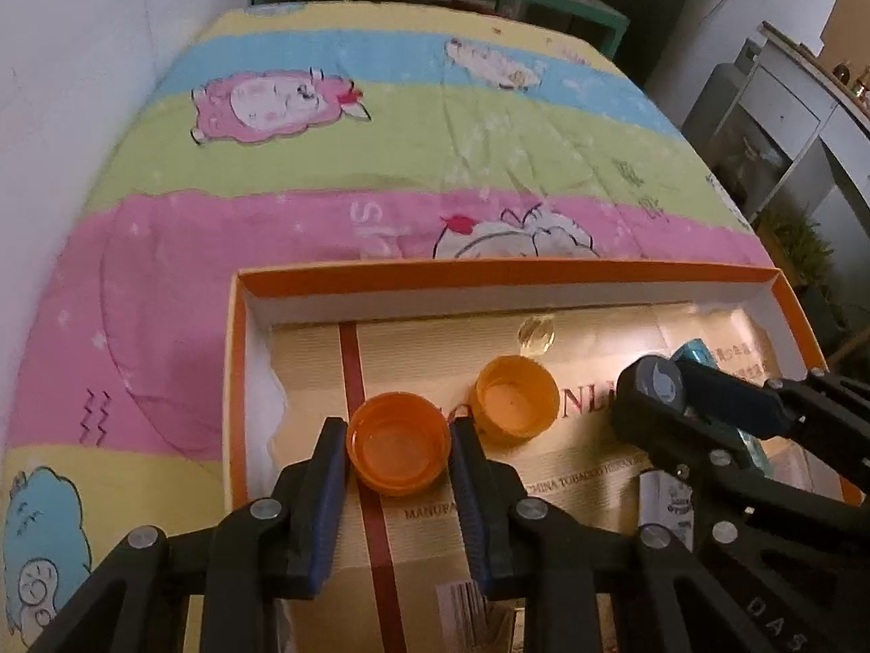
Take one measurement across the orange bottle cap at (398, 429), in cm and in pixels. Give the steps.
Physical span ~ 3.2 cm
Edge pixels: (398, 391), (398, 497)
Apparent span = 497 - 391 = 106 px
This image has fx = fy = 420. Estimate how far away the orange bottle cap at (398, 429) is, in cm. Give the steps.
Depth = focal length * physical span / apparent span = 420 * 3.2 / 106 = 12.7 cm
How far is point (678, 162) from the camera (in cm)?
28.6
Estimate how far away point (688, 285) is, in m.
0.17
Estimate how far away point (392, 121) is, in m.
0.23
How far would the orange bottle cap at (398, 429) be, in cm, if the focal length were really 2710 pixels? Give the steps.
Depth = focal length * physical span / apparent span = 2710 * 3.2 / 106 = 81.8 cm
